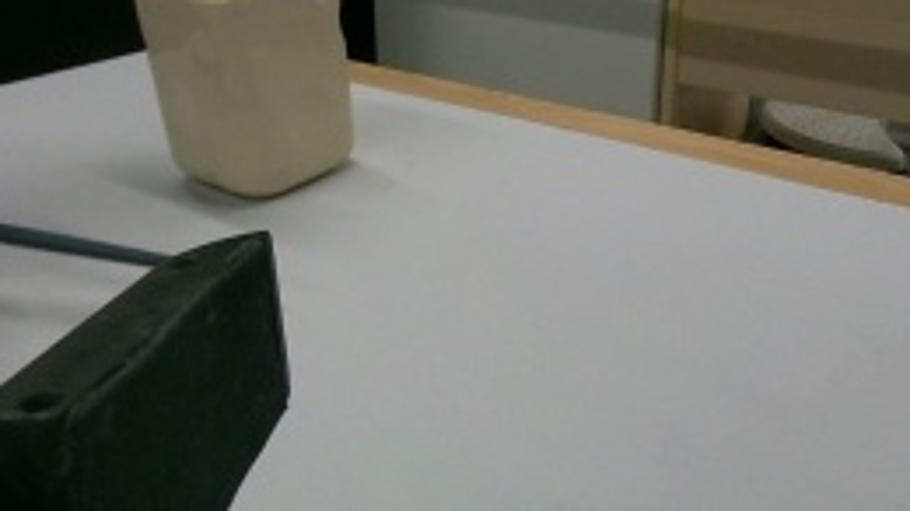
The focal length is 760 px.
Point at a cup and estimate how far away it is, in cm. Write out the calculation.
Pixel: (239, 19)
Opposite edges: (160, 94), (343, 64)
Apparent span = sqrt((343 - 160)^2 + (94 - 64)^2) = 185 px
Real span: about 9.3 cm
Distance from the camera = focal length * real span / apparent span = 760 * 9.3 / 185 = 38.2 cm
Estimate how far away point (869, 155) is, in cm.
179.6
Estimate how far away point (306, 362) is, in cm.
28.0
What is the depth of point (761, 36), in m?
1.469
